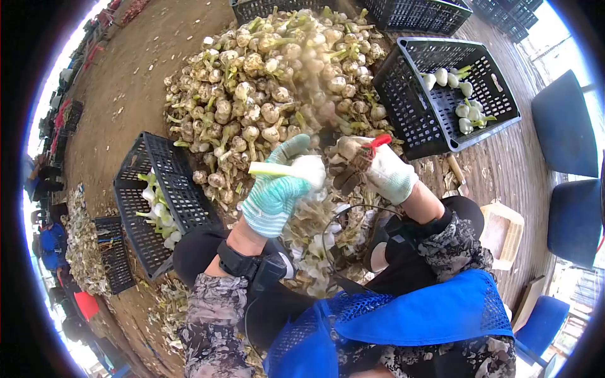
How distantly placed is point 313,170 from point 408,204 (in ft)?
0.46

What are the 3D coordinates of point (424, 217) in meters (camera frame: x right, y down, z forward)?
(0.148, 0.034, 0.245)

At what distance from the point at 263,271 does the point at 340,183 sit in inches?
6.50

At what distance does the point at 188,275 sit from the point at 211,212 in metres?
0.44

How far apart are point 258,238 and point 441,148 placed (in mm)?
411

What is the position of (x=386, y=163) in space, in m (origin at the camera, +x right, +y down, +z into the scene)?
(0.084, -0.037, 0.232)

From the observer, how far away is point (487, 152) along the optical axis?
55.9cm

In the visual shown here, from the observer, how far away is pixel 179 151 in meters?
0.60

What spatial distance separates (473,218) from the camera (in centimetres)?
30.3

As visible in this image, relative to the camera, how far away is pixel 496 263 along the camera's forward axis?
53.4 cm

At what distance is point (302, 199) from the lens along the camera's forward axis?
2.039 ft

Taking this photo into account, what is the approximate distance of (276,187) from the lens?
8.57 inches

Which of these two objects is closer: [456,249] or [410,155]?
[456,249]

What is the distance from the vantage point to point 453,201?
33.1cm

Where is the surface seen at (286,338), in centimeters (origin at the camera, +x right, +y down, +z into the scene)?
(-4.9, 21.5, 22.4)

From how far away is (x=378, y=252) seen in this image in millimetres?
564

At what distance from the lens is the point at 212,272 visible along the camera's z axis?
0.741 ft

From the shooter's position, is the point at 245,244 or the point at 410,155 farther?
the point at 410,155

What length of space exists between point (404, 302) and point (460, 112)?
642mm

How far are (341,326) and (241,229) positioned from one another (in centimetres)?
18.2
